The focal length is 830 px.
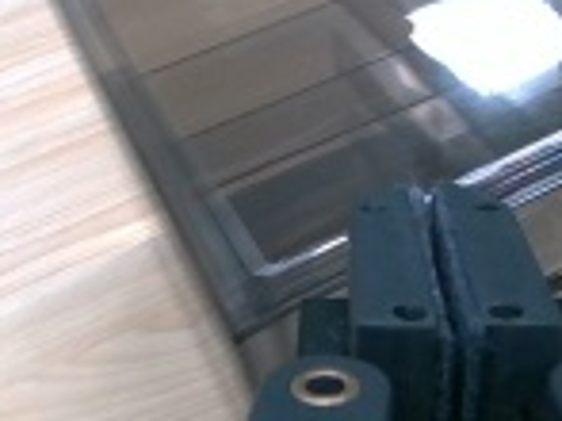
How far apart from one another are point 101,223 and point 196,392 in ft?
0.275

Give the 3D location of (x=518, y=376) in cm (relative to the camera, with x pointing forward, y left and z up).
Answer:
(7.6, -2.2, -1.6)

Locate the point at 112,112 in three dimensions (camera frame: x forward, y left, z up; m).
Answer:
(0.185, 0.036, 0.021)

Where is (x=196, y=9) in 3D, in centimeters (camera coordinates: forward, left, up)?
(24.0, 2.4, 5.8)

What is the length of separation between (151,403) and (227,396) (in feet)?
0.077

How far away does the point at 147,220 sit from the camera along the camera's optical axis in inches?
11.97

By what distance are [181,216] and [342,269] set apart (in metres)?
0.034

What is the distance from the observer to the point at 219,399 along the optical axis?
9.81 inches

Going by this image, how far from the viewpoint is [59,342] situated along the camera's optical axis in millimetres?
273

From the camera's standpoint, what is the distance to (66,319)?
0.279 metres

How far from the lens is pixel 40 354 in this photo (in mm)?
271

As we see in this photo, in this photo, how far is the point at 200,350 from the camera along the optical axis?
0.262 m

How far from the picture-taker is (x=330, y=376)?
2.84 inches

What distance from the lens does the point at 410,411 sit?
0.079 metres

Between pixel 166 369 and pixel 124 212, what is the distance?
7.2 centimetres

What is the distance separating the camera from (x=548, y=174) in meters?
0.153
